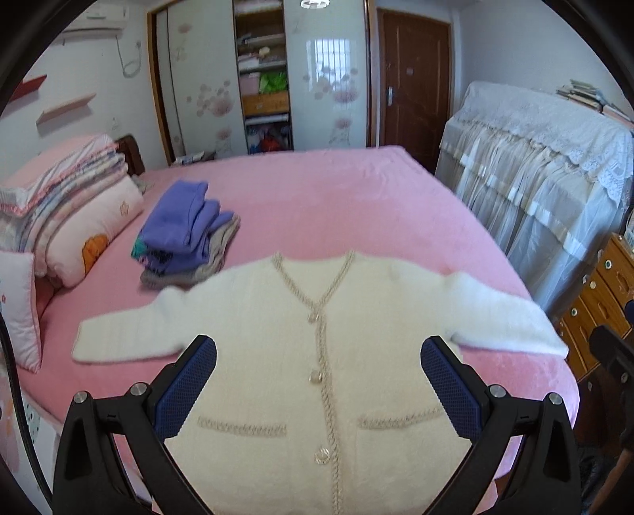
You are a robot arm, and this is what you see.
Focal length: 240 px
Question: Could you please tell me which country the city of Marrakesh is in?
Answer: Marrakesh is in Morocco.

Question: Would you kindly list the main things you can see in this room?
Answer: I can see a bed, a cardigan, a pile of folded clothes, pillows and bedding, a wardrobe, a door, wall shelves, an air conditioner, a lace-covered piece of furniture, a wooden chest of drawers and two gripper jaws.

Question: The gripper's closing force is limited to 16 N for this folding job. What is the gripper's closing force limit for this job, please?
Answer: 16 N

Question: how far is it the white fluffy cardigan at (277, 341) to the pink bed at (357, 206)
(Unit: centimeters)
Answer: 57.2

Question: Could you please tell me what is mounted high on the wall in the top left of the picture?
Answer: An air conditioner

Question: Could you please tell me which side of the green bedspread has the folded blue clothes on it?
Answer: The bedspread is actually pink, and the folded clothes are on its left side.

